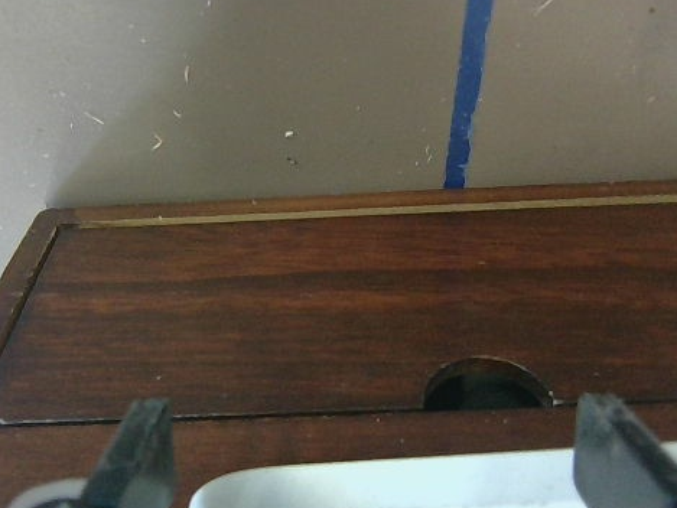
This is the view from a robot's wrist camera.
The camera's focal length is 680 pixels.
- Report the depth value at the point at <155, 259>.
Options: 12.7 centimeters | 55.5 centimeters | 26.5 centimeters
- 26.5 centimeters
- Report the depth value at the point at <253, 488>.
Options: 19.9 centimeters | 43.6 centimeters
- 19.9 centimeters
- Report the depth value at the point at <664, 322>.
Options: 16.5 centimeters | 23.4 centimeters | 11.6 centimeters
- 23.4 centimeters
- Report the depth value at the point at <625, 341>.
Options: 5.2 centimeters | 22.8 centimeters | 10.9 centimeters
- 22.8 centimeters
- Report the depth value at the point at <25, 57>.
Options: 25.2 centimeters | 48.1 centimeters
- 25.2 centimeters
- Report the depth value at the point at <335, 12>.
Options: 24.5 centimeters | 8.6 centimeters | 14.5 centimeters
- 24.5 centimeters
